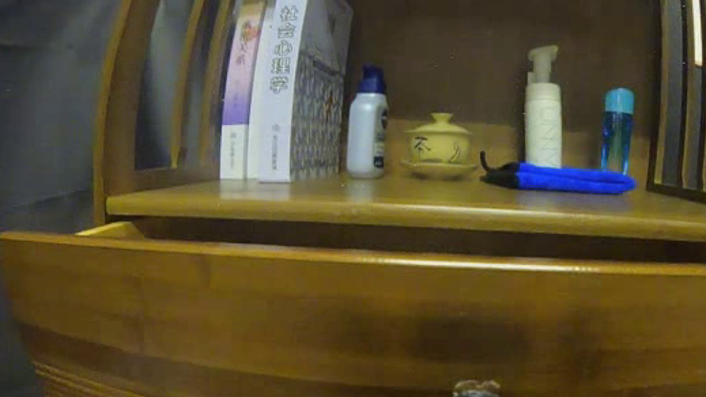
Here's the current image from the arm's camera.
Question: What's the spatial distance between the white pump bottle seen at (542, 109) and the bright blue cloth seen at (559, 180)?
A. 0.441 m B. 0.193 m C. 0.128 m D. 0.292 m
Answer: C.

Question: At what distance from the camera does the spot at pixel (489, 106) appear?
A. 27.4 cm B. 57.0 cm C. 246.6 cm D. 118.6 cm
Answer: B.

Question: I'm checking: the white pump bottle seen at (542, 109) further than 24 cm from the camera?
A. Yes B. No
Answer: A.

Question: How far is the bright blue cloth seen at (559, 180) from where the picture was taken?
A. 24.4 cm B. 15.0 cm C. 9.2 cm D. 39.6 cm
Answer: D.

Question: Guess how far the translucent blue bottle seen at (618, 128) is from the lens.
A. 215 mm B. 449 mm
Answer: B.

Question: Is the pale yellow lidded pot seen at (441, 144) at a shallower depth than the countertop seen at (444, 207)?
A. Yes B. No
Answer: B.

